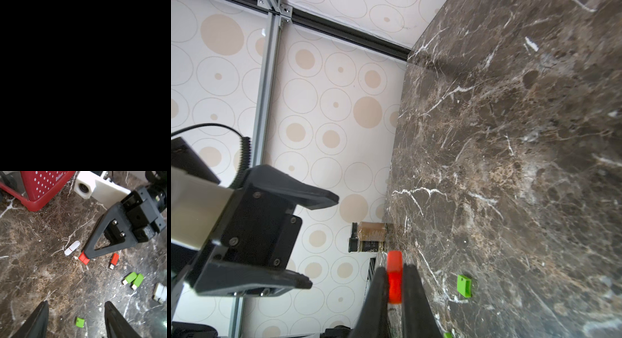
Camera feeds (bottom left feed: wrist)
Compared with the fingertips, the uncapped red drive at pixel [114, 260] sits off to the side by five inches right.
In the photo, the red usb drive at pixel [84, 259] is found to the right of the gripper.
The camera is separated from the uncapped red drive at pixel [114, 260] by twelve inches.
